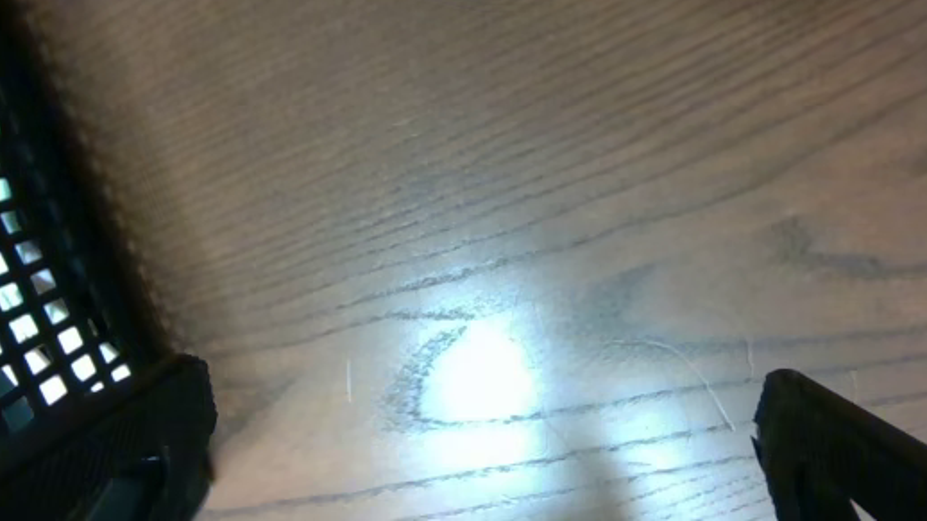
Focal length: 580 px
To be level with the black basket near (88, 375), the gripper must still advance 101 millimetres.
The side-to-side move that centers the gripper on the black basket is 152 millimetres to the left.
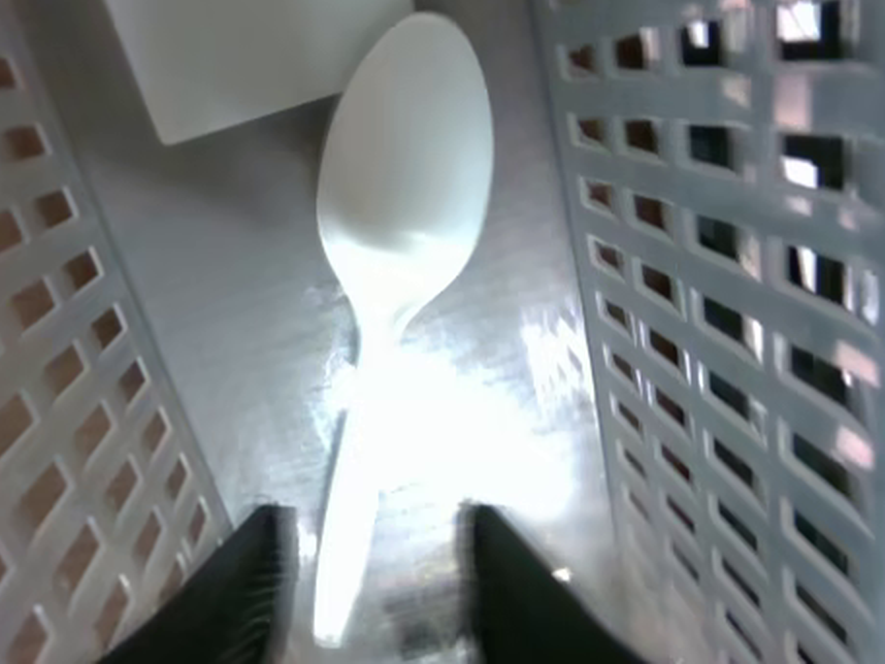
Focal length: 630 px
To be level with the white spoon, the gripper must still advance 73 millimetres.
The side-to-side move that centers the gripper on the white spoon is 10 millimetres to the right.
